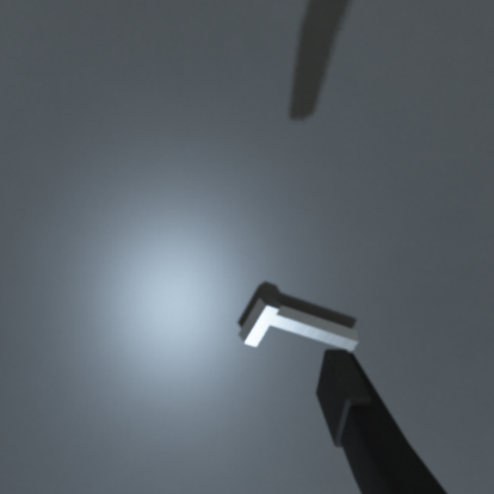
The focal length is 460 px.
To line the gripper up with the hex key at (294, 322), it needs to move 2.2 inches right.
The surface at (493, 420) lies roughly 7.8 inches from the fingertips.
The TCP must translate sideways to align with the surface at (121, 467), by 0.7 inches left.
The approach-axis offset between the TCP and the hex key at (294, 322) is 2.3 inches.
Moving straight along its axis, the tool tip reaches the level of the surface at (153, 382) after 2.7 inches.
